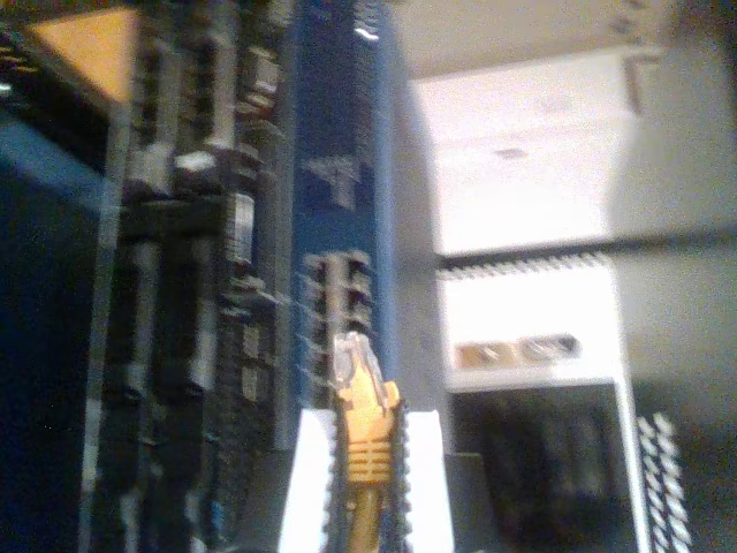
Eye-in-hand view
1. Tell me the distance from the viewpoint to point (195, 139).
32.2 cm
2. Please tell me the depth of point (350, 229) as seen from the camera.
29.6 cm
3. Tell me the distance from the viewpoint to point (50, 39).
41.8 cm
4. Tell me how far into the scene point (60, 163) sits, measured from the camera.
43.1 cm
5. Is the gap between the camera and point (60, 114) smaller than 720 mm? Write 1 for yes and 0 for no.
1
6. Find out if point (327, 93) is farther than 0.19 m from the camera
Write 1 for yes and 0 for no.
1
